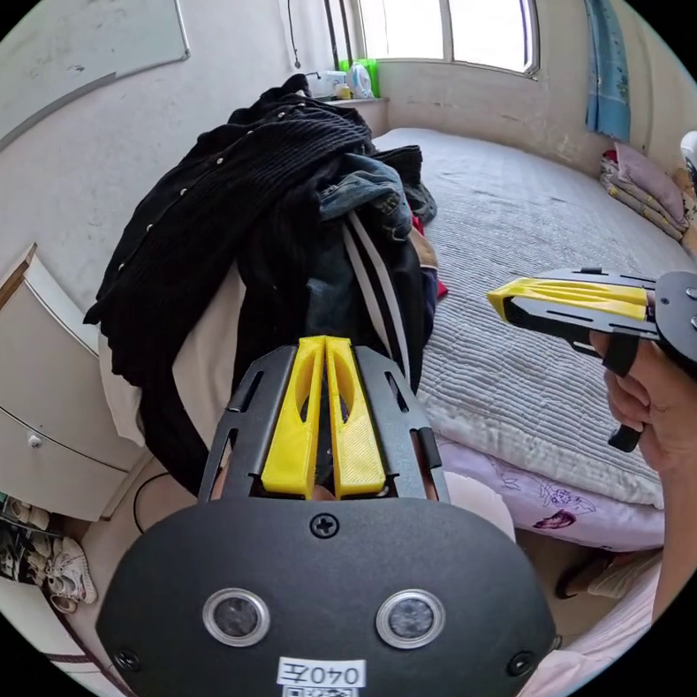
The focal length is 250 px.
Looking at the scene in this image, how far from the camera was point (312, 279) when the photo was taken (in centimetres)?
21.7

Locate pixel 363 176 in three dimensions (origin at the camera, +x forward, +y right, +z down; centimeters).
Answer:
(22.4, 1.9, -18.0)

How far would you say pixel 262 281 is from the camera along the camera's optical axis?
20.2cm

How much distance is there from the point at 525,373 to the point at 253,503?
14.17 inches

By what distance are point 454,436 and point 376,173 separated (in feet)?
1.023

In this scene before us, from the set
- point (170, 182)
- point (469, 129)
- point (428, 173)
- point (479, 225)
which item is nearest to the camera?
point (170, 182)

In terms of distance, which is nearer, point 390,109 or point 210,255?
point 210,255

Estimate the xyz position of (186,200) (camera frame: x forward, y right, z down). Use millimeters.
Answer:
(215, -183, -167)

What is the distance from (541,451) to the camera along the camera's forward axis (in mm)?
240

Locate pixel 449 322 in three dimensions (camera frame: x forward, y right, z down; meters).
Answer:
(0.347, 0.147, -0.036)

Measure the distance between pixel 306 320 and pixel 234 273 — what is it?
0.087m

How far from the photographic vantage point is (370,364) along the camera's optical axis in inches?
4.09

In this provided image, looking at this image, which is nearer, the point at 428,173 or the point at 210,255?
the point at 210,255

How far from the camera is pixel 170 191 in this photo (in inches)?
9.66

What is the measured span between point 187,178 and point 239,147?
9.1 centimetres

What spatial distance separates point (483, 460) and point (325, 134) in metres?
0.440

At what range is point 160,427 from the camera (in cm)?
26.2

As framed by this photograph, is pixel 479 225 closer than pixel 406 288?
No

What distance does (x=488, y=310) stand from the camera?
1.174 feet

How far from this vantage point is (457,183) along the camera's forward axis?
702mm

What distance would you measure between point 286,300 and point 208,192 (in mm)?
163

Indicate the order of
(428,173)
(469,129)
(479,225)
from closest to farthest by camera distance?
1. (479,225)
2. (428,173)
3. (469,129)

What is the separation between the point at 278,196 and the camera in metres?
0.205
